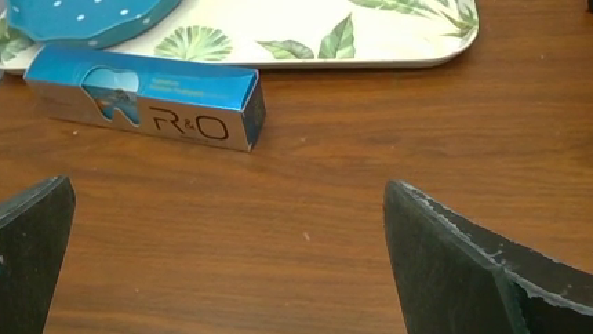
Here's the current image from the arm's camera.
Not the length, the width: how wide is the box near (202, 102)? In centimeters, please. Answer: ~6.0 cm
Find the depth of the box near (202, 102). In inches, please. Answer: ~14.8 in
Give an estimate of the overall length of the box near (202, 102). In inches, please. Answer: ~7.5 in
